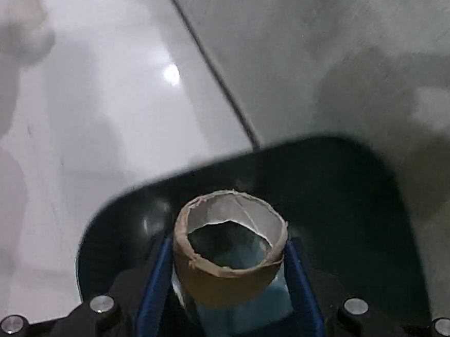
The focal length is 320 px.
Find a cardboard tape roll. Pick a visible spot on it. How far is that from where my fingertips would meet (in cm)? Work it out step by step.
Where the fingertips would meet: at (227, 247), depth ≈ 13.1 cm
Cardboard tape roll: at (220, 287), depth ≈ 10.0 cm
Forward = object depth - fingertip depth = 10.0 - 13.1 = -3.1 cm
Right of the fingertips ≈ -0.2 cm
Down from the fingertips ≈ 0.6 cm
Distance = sqrt(forward^2 + right^2 + down^2) = sqrt((-3.1)^2 + (-0.2)^2 + 0.6^2) = 3.2 cm
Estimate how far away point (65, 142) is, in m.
0.462
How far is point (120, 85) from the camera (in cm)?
49.5
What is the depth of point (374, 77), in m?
0.172
